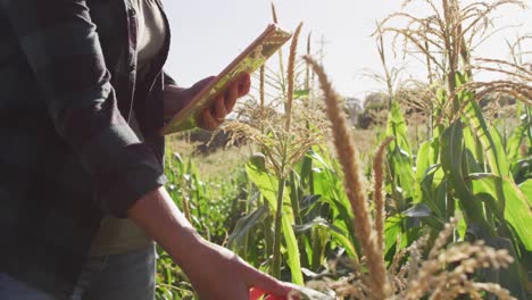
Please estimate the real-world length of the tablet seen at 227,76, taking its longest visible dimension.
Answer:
That's around 0.24m.
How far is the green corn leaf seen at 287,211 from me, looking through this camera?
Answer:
That's 2.44m.
